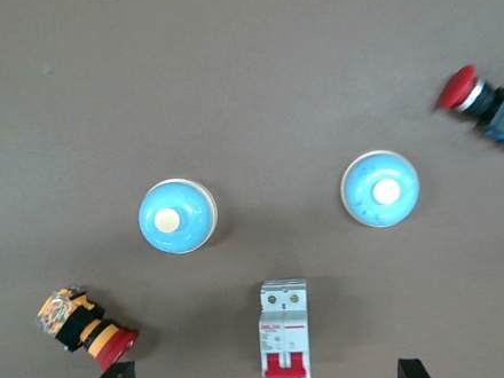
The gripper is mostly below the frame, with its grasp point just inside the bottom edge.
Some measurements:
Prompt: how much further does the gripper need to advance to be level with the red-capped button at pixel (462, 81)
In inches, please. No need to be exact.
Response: Along the gripper's pointing direction, the red-capped button at pixel (462, 81) lies ahead of the fingertips by 8 inches.

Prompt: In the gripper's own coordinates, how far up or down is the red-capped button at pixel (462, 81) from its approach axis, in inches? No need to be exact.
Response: Viewed through the wrist-mounted camera, the red-capped button at pixel (462, 81) is displaced vertically from the gripper's boresight by 5 inches up.

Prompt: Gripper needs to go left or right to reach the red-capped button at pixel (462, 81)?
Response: To grasp the red-capped button at pixel (462, 81), the jaws have to slide right.

